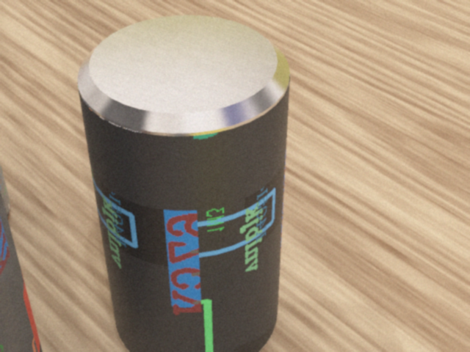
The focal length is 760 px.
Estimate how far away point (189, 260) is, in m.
0.244
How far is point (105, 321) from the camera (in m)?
0.310
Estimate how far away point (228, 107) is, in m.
0.214
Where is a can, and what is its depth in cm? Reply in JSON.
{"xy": [189, 180], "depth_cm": 22.2}
